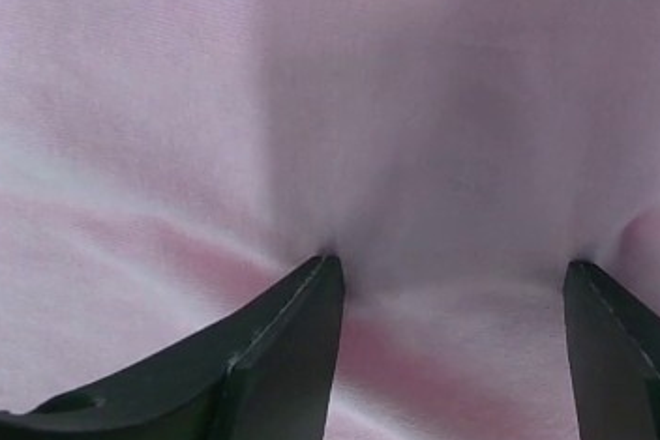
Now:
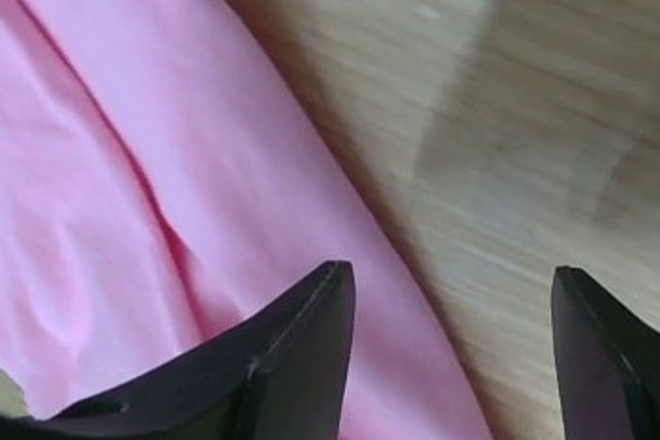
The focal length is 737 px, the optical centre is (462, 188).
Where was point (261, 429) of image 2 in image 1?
on the gripper
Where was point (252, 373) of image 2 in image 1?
on the gripper
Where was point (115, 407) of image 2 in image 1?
on the gripper
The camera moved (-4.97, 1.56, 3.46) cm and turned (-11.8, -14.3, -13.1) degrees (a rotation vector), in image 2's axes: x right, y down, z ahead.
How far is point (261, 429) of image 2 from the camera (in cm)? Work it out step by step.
In image 1: it moves with the camera, so can't triangulate
Depth: about 8.2 cm
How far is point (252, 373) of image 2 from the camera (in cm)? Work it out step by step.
In image 1: it moves with the camera, so can't triangulate
Depth: about 8.7 cm
